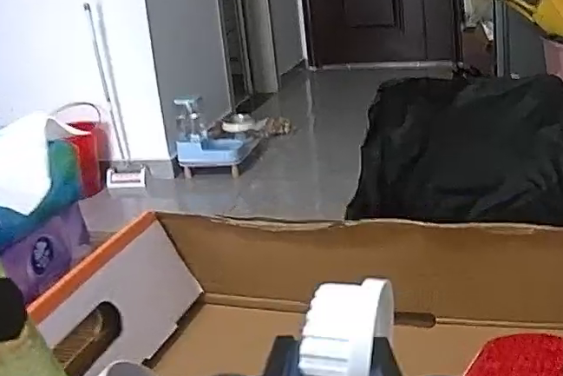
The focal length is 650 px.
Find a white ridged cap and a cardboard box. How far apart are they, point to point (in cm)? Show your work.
White ridged cap: at (344, 319), depth ≈ 12.8 cm
Cardboard box: at (190, 295), depth ≈ 43.7 cm
Offset across the image ≈ 10.9 cm
Depth offset = 43.7 − 12.8 = 30.9 cm
Distance = √(offset across the image² + depth offset²) = √(10.9² + 30.9²) = 32.8 cm
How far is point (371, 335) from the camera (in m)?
0.124
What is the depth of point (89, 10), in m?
2.600
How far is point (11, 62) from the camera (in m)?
2.808
